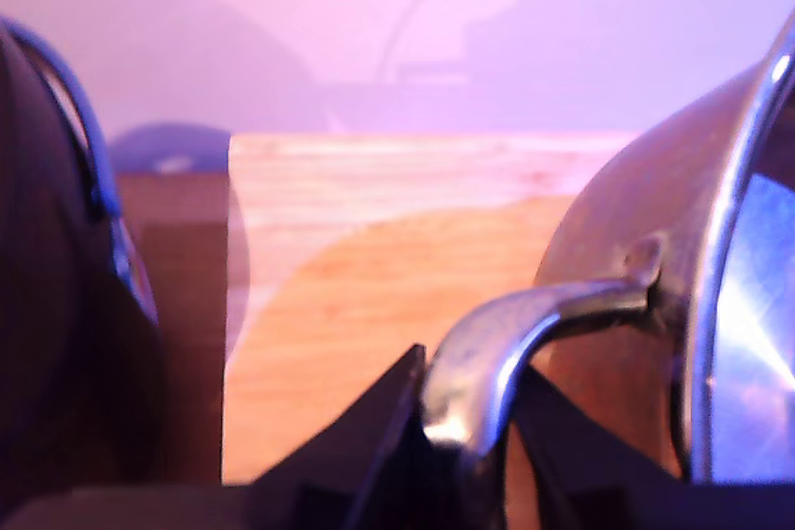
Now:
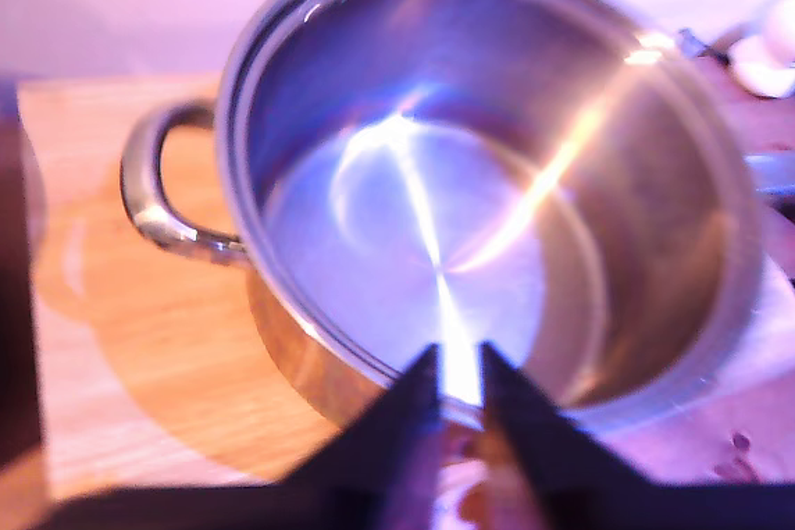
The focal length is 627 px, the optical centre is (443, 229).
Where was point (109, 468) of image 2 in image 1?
out of view
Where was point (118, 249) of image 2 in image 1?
[327, 343]
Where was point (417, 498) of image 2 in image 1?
on the gripper
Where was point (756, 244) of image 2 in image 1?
out of view
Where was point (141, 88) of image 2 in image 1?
[361, 148]
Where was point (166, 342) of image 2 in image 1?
hidden
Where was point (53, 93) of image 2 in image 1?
[268, 149]
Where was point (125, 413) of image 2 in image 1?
out of view
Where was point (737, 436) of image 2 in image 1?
out of view
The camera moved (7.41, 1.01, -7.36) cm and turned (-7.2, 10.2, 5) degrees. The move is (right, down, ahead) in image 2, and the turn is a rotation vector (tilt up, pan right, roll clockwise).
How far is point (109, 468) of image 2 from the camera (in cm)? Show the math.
Same point in image 1: out of view, so can't triangulate
Depth by eye ≈ 26.7 cm
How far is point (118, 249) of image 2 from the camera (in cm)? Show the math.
Same point in image 1: (327, 343)
Lens distortion: small
With the camera's turn undone = (327, 343) rotated by (7.2, -10.2, -5) degrees = (217, 281)
Disparity in x = 217 − 118 = 99 px
Pixels from centre = 217 − 443 = -226 px
Depth = (focal length × move right − pixels from centre × move ahead) ÷ disparity = (627 × 7.41 − (-226) × (-7.36)) ÷ 99 = (4646.07 − 1663.36) ÷ 99 = 2982.71 ÷ 99 = 30.1 cm
